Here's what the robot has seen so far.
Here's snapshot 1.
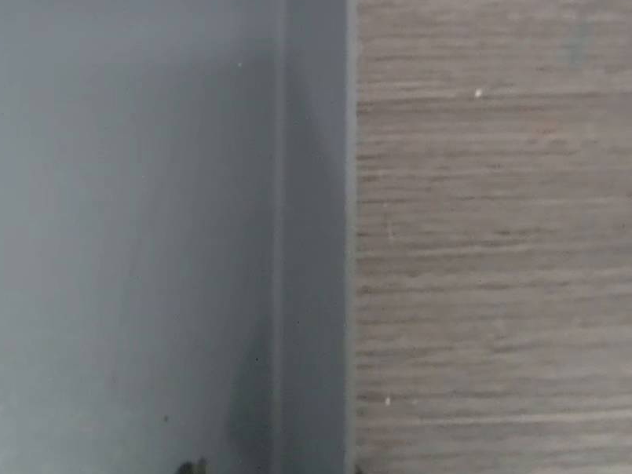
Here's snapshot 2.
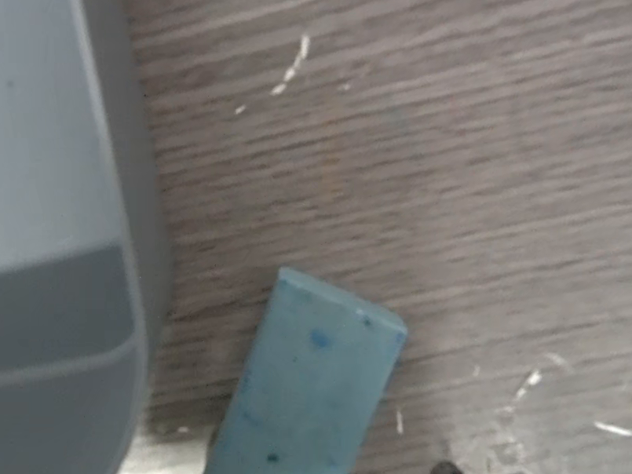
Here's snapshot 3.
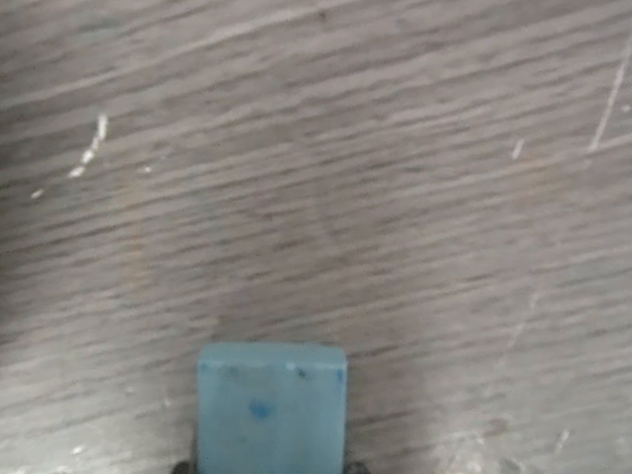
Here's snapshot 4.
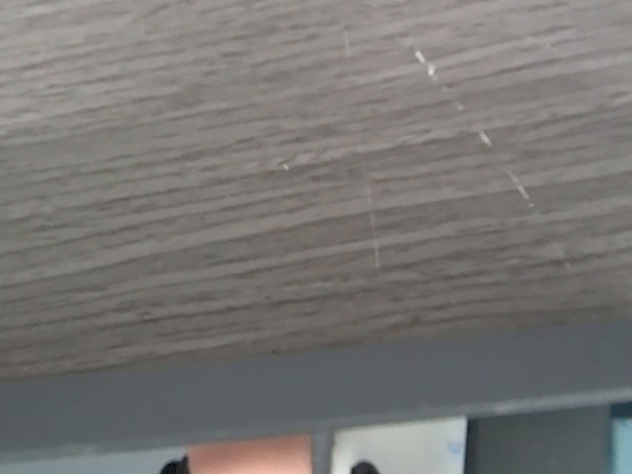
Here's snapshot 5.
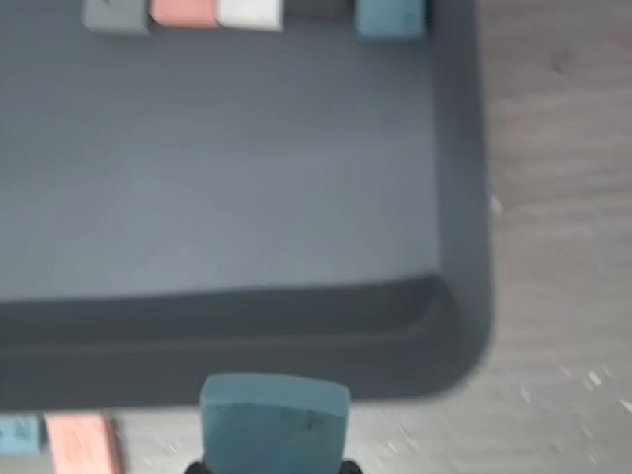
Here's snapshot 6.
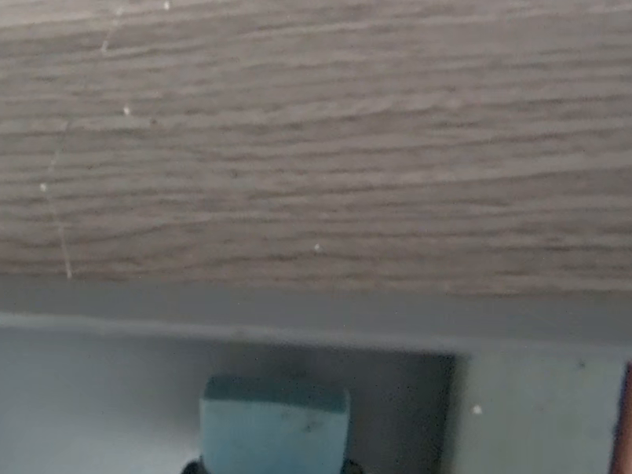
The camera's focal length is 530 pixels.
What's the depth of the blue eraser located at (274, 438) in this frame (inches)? 3.4 in
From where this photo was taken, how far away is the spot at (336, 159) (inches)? 4.0 in
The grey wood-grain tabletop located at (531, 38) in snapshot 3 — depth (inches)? 3.5 in
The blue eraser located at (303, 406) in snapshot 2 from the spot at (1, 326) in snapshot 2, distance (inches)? 2.4 in
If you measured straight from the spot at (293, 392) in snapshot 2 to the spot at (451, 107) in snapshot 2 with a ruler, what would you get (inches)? 2.3 in
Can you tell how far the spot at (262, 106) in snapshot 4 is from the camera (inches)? 4.1 in
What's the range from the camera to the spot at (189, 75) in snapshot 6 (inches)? 4.0 in
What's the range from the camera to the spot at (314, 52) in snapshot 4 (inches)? 4.0 in
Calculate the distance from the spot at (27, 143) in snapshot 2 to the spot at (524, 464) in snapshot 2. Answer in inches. 4.4 in
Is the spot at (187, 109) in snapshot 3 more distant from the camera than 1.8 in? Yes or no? yes
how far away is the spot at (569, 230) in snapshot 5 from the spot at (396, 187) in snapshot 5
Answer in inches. 2.7 in
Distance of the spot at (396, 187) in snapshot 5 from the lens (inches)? 8.3 in
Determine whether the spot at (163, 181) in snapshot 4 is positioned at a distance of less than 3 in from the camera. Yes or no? no
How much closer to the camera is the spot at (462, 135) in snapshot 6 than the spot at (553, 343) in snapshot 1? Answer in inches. 0.8 in
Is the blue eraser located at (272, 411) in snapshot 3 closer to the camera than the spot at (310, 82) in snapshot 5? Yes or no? yes
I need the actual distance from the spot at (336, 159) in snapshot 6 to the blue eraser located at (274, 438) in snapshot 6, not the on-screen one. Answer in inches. 1.8 in
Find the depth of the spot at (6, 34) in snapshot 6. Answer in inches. 4.1 in
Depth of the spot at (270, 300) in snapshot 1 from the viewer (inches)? 4.3 in
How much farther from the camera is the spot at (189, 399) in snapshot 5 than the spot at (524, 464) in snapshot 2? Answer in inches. 3.6 in
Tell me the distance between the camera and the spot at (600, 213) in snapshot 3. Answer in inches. 3.7 in
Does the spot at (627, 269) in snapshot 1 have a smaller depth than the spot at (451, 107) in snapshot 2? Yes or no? no
